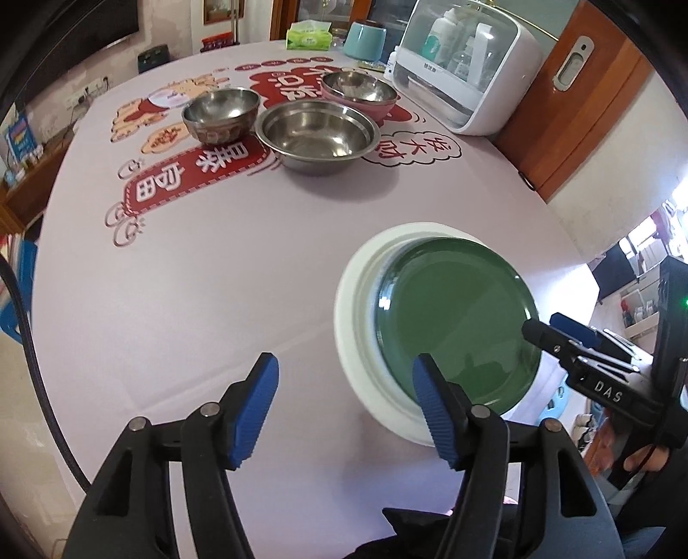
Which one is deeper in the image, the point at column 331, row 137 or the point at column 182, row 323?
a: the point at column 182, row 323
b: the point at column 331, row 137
b

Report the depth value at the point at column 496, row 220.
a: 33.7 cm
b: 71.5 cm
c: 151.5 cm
a

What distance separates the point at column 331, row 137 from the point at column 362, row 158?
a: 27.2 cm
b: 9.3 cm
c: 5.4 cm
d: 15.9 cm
c

